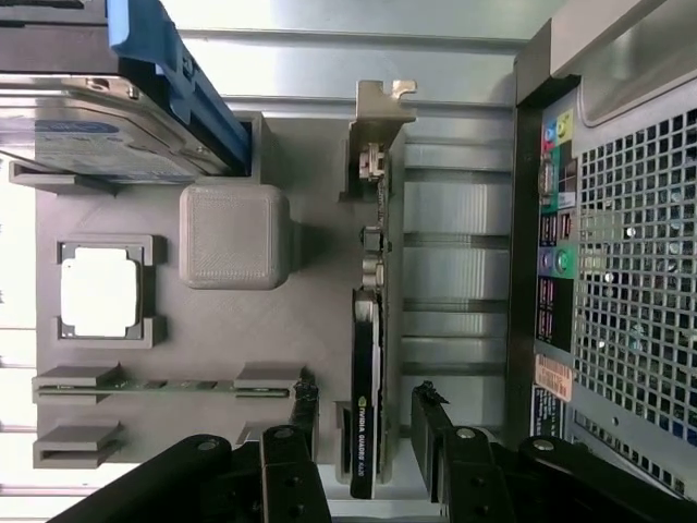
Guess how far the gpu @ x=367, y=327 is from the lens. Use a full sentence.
The depth of the gpu @ x=367, y=327 is 18.1 cm.
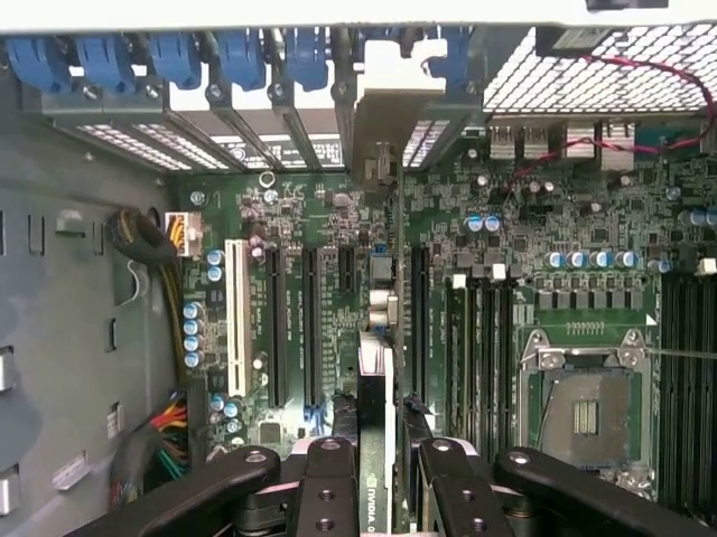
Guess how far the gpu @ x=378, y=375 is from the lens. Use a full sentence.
The depth of the gpu @ x=378, y=375 is 13.1 cm.
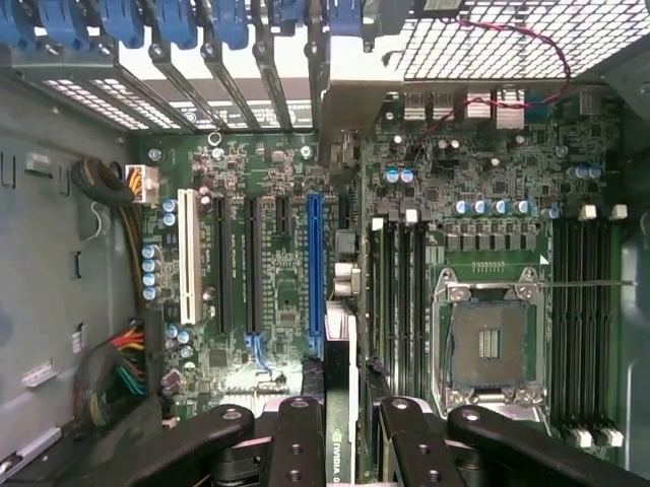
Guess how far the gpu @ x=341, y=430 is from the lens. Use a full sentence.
The depth of the gpu @ x=341, y=430 is 12.9 cm.
